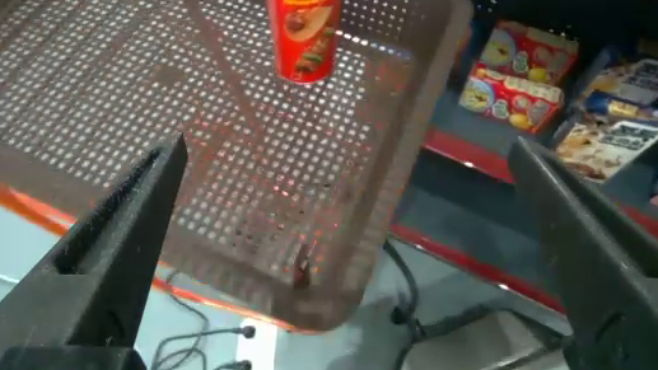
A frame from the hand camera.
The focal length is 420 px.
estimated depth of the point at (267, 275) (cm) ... 37.2
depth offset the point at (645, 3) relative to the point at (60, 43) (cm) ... 20.6
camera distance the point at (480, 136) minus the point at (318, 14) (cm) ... 41.7
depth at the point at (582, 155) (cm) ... 72.7
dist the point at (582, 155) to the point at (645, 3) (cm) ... 25.8
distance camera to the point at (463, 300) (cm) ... 123.3
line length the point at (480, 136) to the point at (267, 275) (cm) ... 55.9
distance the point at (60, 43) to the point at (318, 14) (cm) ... 32.0
